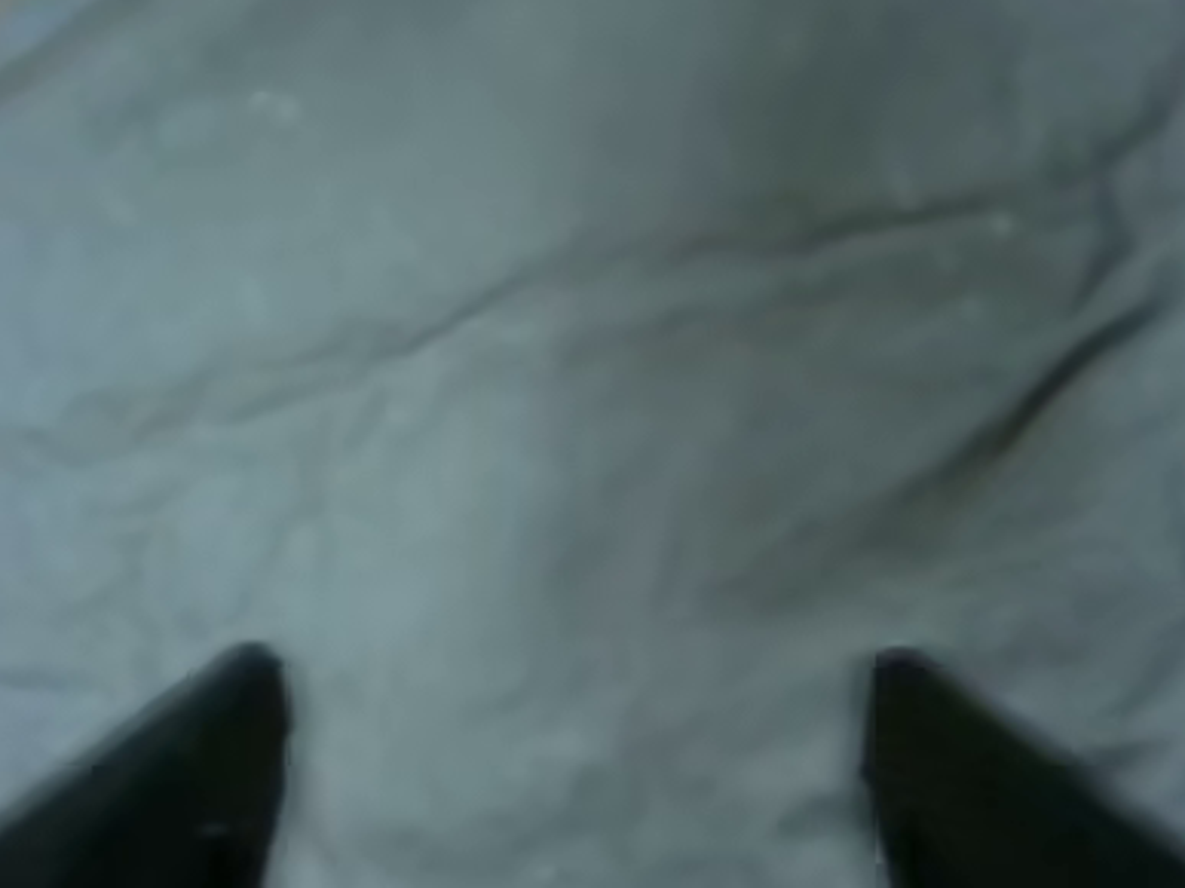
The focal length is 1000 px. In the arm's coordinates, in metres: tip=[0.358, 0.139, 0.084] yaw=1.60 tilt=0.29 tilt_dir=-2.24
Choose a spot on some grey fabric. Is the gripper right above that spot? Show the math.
Grey fabric: at (653, 243)
Spot straight below the gripper: (690, 404)
Gap right in the picture ≈ -0.008 m
Gap up in the picture ≈ 0.029 m
Picture right, in the arm's axes = (cos(yaw), sin(yaw)) = (cos(1.60), sin(1.60)) = (-0.029, 1.000)
Picture up, in the arm's axes = (-sin(yaw), cos(yaw)) = (-1.000, -0.029)
Move = gap right × picture right + gap up × picture up = -0.008 × (-0.029, 1.000) + 0.029 × (-1.000, -0.029) = (-0.029, -0.009) m
New position = tip + move = (0.358, 0.139) + (-0.029, -0.009) = (0.329, 0.130) m
Distance to move = √((-0.029)² + (-0.009)²) = 0.030 m
Lined up (within 0.02 m)? 0.030 ≥ 0.02, so no
